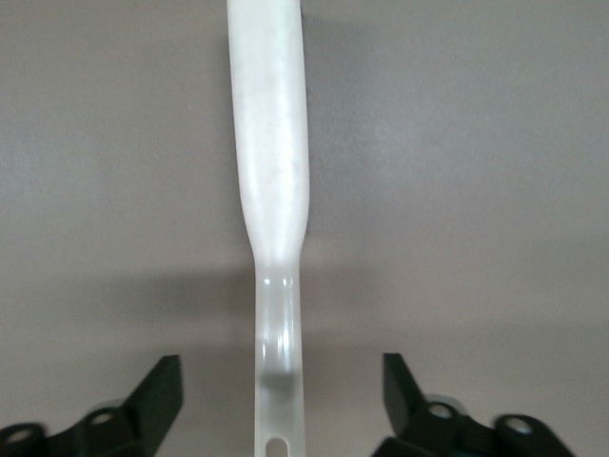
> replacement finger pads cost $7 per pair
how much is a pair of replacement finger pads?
A pair of replacement finger pads costs $7.
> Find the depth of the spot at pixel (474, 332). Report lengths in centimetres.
24.1
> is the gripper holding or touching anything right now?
No, the fingers look empty
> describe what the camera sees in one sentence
A long white plastic-looking piece with a narrower end that has a hole in it lies on a plain grey surface, with two black gripper fingers at the bottom of the frame.
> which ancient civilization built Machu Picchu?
The Inca
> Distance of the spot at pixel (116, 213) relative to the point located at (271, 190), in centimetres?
12.0
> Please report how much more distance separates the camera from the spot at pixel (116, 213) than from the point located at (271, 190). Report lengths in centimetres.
5.1
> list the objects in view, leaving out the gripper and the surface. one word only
Handle
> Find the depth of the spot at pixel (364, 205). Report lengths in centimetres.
23.6
